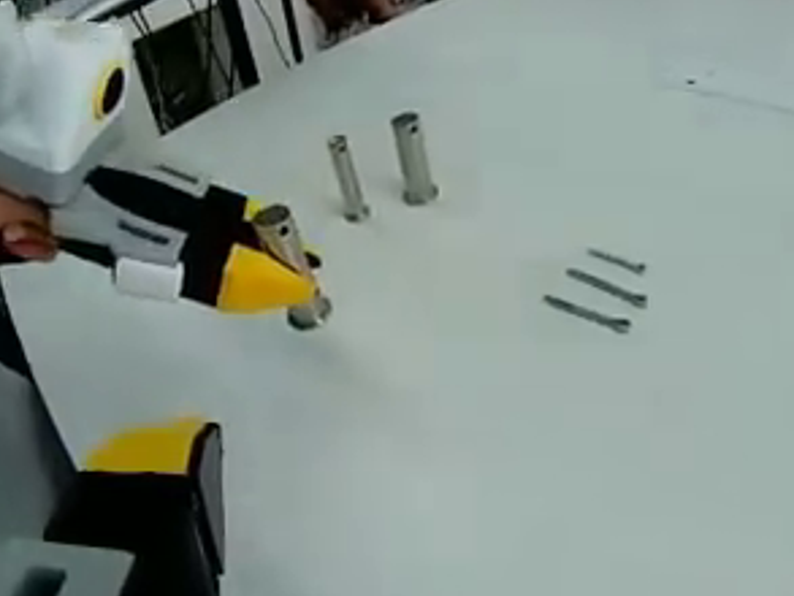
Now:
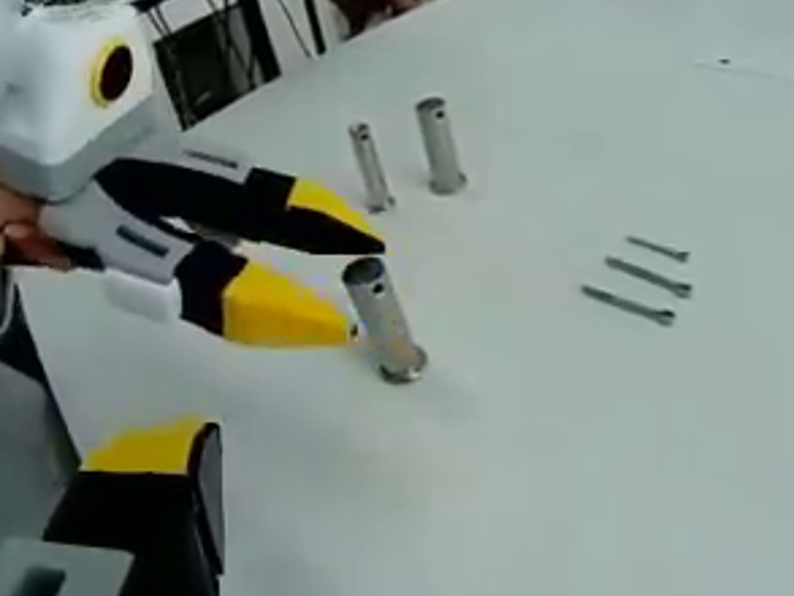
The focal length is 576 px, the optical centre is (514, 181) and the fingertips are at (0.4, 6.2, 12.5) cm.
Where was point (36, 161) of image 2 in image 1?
[43, 168]
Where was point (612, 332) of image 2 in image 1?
[575, 343]
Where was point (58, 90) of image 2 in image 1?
[66, 106]
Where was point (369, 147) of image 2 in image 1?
[346, 158]
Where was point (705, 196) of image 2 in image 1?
[670, 213]
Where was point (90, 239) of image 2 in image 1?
[104, 236]
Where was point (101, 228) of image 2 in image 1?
[107, 225]
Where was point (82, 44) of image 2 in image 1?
[88, 65]
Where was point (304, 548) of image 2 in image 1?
[273, 543]
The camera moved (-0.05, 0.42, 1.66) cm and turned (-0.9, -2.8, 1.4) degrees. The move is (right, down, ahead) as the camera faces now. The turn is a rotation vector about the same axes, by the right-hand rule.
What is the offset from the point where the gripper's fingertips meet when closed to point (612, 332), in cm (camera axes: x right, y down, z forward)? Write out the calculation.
In image 1: (575, 343)
Lens distortion: small
Without the rotation = (575, 343) rotated by (0.9, 2.8, -1.4) degrees = (607, 332)
Shift in x = 607 - 612 = -5 px, too small to triangulate
Depth: about 27.2 cm
Right of the camera: about 4.8 cm
Down from the camera: about 7.4 cm
From the fingertips = (right, down, depth) - fingertips = (4.8, 7.4, 27.2) - (0.4, 6.2, 12.5) = (4.4, 1.2, 14.7) cm
Between the fingers? no
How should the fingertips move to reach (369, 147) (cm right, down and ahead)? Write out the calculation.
In image 1: (346, 158)
Lens distortion: small
Without the rotation = (346, 158) rotated by (0.9, 2.8, -1.4) degrees = (375, 153)
Shift in x = 375 - 369 = 6 px, too small to triangulate
Depth: about 36.3 cm
Right of the camera: about -9.3 cm
Down from the camera: about -2.2 cm
From the fingertips = (right, down, depth) - fingertips = (-9.3, -2.2, 36.3) - (0.4, 6.2, 12.5) = (-9.7, -8.4, 23.8) cm
Between the fingers? no
